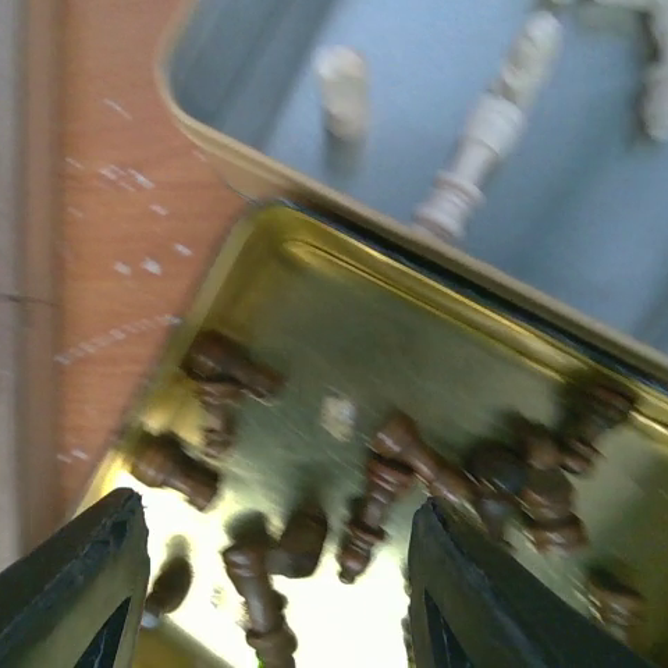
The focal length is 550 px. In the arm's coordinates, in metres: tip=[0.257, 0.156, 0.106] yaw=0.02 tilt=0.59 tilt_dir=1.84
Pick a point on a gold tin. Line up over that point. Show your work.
Gold tin: at (368, 327)
Spot straight below the gripper: (332, 448)
Offset right in the image ≈ 0.014 m
Offset up in the image ≈ 0.042 m
Image right, in the arm's axes = (cos(yaw), sin(yaw)) = (cos(0.02), sin(0.02)) = (1.000, 0.020)
Image up, in the arm's axes = (-sin(yaw), cos(yaw)) = (-0.020, 1.000)
Move = offset right × image right + offset up × image up = 0.014 × (1.000, 0.020) + 0.042 × (-0.020, 1.000) = (0.013, 0.042) m
Goal = tip + move = (0.257, 0.156) + (0.013, 0.042) = (0.270, 0.198) m
Length of the move = √(0.013² + 0.042²) = 0.044 m
Lined up before the move (within 0.02 m)? 0.044 ≥ 0.02, so no
